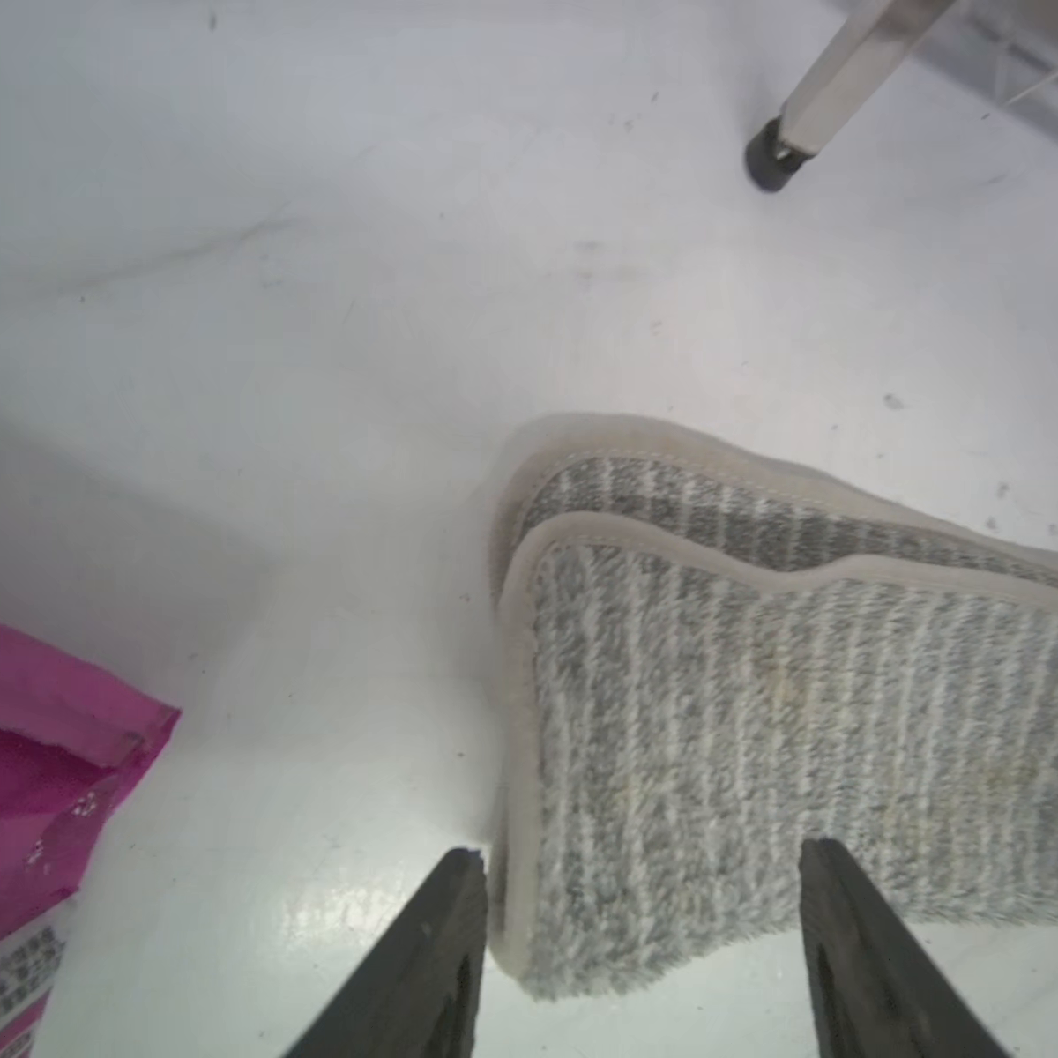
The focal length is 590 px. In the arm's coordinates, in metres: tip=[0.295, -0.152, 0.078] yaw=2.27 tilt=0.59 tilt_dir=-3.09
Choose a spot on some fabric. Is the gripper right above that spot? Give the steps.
Fabric: at (896, 707)
Where the gripper would land: (516, 735)
Gap right in the image ≈ 0.122 m
Gap up in the image ≈ -0.004 m
Image right, in the arm's axes = (cos(yaw), sin(yaw)) = (cos(2.27), sin(2.27)) = (-0.644, 0.765)
Image up, in the arm's axes = (-sin(yaw), cos(yaw)) = (-0.765, -0.644)
Move = gap right × image right + gap up × image up = 0.122 × (-0.644, 0.765) + (-0.004) × (-0.765, -0.644) = (-0.076, 0.096) m
New position = tip + move = (0.295, -0.152) + (-0.076, 0.096) = (0.219, -0.056) m
Length of the move = √((-0.076)² + 0.096²) = 0.122 m
Lined up (within 0.02 m)? 0.122 ≥ 0.02, so no
